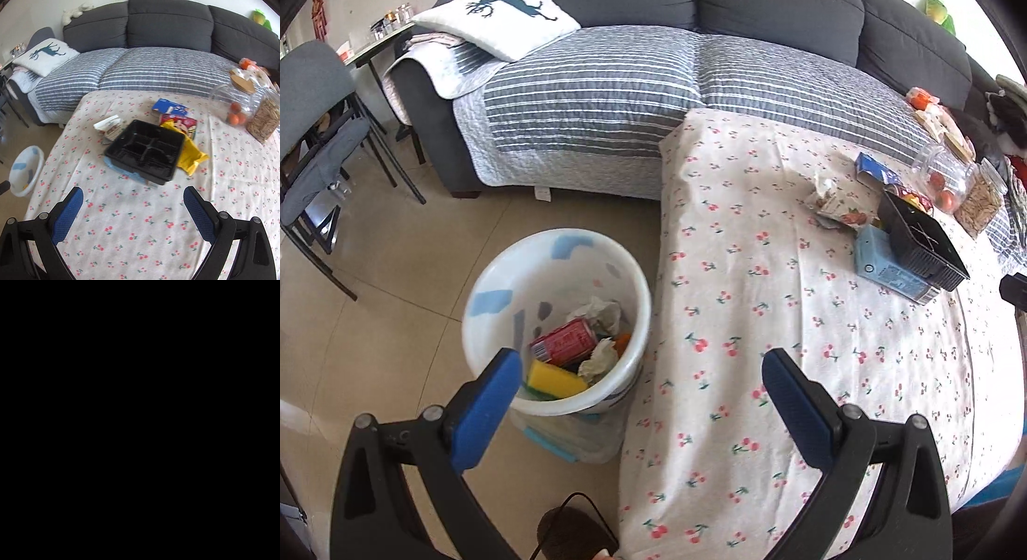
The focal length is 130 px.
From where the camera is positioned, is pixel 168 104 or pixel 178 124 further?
pixel 168 104

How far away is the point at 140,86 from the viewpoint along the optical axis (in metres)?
0.458

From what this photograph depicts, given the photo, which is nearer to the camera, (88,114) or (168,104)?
(168,104)

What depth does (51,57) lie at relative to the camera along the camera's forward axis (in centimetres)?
58.1

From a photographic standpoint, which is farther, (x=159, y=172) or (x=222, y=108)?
(x=222, y=108)

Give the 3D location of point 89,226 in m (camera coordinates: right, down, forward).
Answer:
(-0.093, 0.161, 0.195)

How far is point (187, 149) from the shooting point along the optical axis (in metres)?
0.257

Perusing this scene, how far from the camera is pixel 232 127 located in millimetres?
318

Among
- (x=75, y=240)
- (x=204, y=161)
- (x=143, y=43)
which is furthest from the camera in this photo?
(x=143, y=43)

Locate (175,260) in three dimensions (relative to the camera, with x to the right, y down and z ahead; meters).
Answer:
(0.064, 0.199, 0.149)

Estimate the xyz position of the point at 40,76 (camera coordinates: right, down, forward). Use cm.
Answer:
(-61.5, -42.3, 59.3)

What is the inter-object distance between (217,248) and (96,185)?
250mm

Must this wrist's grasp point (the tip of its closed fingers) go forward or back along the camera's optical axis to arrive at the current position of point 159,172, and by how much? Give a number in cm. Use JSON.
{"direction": "forward", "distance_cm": 6.3}

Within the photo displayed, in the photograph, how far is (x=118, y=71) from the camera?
1.586 ft

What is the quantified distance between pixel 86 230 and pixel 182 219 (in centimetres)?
18.0

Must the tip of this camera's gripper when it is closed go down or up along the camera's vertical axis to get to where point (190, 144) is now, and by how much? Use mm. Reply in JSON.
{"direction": "up", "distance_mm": 40}

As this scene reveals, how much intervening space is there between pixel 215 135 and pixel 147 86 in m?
0.285

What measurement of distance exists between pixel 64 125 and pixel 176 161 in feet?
2.621

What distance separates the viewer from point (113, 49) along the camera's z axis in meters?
0.747

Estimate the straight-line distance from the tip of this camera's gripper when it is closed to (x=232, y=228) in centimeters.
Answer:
9.7

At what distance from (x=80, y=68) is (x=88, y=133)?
0.423 metres

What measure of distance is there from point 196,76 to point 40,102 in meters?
0.810

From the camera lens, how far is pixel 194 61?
0.494m

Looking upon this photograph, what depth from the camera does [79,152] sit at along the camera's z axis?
30.3 cm

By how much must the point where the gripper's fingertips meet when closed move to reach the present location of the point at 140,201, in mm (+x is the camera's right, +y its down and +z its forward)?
(6, 65, 102)

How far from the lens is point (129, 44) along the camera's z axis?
2.451 ft

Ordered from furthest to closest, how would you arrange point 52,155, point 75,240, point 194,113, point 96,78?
point 96,78 > point 194,113 > point 52,155 > point 75,240
